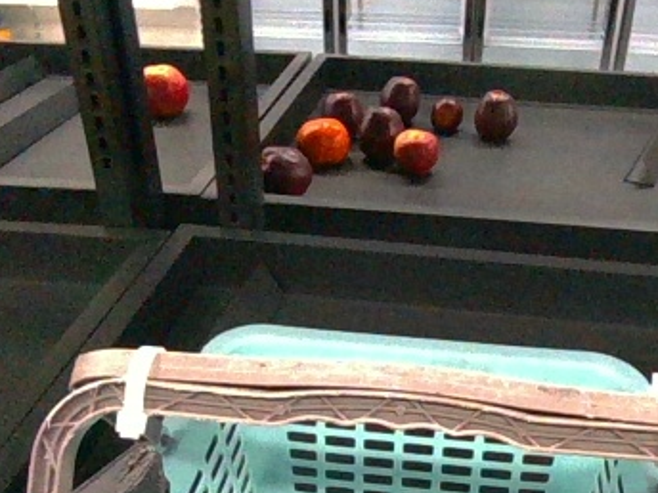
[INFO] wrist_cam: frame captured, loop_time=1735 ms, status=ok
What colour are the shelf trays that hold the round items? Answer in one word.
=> Black
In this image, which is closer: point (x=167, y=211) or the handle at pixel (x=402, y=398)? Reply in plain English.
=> Of point (x=167, y=211) and the handle at pixel (x=402, y=398), the lower depth value goes to the handle at pixel (x=402, y=398).
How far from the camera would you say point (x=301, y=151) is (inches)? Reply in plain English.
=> Point (x=301, y=151) lies at roughly 50.6in from the camera.
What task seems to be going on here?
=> Picking fruit from shelves
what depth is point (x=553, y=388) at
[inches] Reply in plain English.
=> The estimated depth of point (x=553, y=388) from the camera is 10.9in.
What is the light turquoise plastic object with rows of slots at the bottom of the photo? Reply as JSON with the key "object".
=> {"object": "basket"}
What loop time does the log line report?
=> The log line reports a loop time of 1735 ms.
